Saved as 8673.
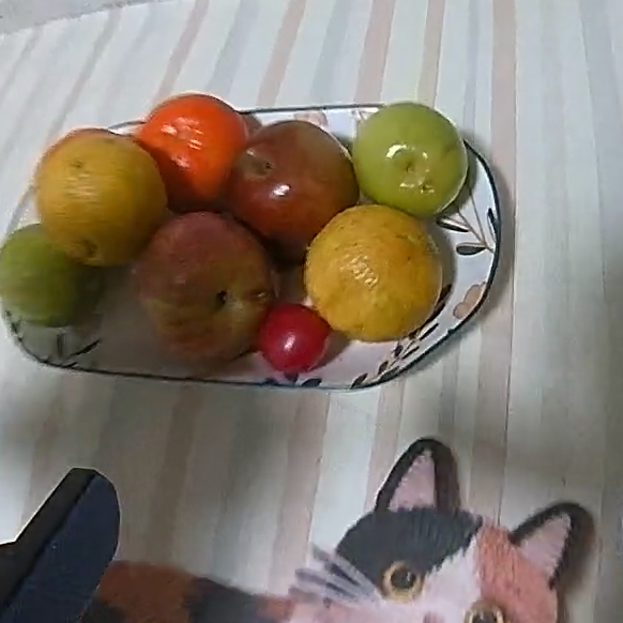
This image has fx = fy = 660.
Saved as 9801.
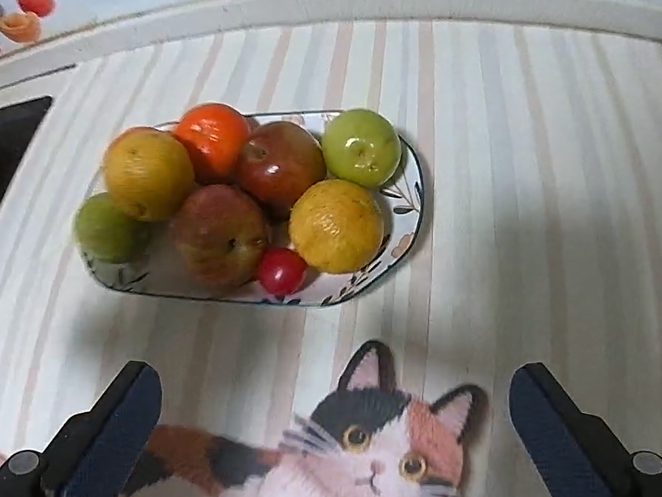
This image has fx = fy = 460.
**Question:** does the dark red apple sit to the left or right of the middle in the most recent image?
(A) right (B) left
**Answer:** B

